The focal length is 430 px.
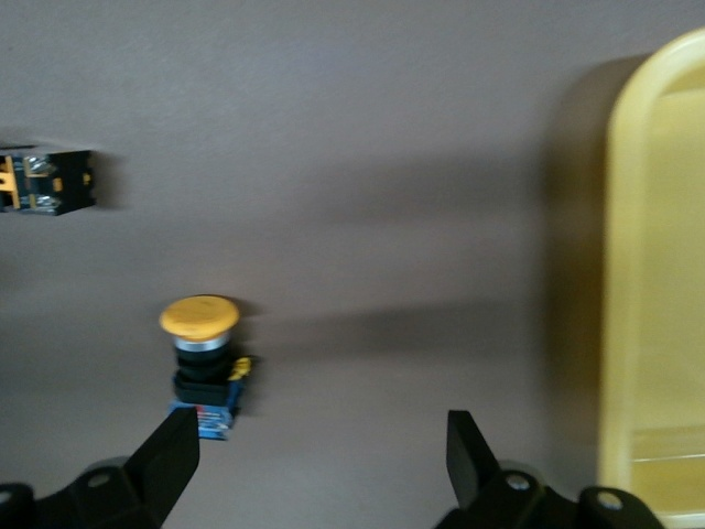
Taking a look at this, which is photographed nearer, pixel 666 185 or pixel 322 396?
pixel 666 185

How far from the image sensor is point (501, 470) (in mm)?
116

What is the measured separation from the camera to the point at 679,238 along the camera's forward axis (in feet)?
0.73

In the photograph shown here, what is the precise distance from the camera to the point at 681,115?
0.20 metres

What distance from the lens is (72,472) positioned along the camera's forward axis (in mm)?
289

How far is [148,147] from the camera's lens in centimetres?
22.2

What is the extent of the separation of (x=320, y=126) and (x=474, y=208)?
9.0 cm

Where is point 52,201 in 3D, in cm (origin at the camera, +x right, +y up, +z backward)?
(-14.4, 3.1, -20.0)

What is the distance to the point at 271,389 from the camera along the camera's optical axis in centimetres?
26.3

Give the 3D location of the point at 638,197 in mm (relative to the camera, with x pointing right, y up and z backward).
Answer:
(126, 30, -188)

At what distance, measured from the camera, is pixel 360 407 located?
0.867 ft

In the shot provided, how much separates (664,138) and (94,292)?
317 millimetres

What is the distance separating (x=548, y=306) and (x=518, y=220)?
2.10 inches

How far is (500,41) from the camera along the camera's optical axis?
0.20m

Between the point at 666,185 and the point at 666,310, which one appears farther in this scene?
the point at 666,310

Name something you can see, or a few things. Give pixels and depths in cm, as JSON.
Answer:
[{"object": "button", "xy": [201, 358], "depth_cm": 22.3}]

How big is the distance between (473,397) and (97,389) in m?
0.23

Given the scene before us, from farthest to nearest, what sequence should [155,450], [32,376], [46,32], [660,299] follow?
[32,376]
[660,299]
[46,32]
[155,450]
